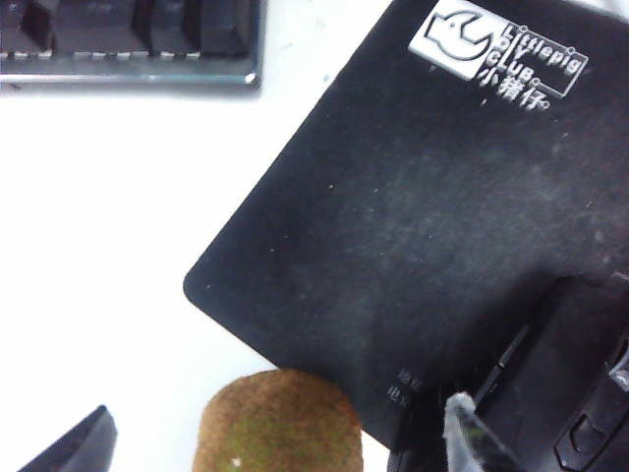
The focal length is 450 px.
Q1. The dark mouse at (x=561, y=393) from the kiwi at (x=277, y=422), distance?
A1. about 9.1 centimetres

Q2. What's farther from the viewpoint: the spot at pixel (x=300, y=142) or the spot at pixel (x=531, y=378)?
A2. the spot at pixel (x=300, y=142)

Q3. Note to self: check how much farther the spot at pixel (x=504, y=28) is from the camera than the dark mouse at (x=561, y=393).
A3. about 6.7 centimetres

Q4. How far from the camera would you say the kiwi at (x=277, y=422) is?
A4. about 13.5 centimetres

